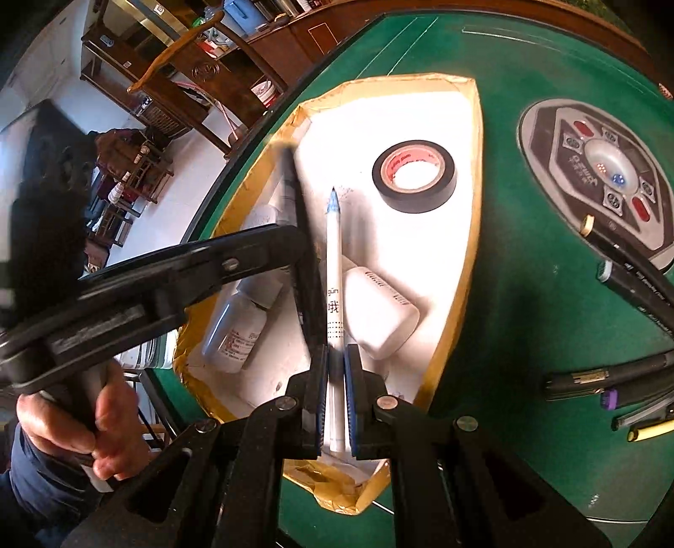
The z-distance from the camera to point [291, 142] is 0.24 m.
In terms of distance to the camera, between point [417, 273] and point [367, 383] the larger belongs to point [417, 273].
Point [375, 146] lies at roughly 0.20 m from the camera.
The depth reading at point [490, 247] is 0.14 m.
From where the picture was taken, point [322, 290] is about 0.15 m away.
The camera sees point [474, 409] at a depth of 0.12 m.
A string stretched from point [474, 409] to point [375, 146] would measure 0.21 m.
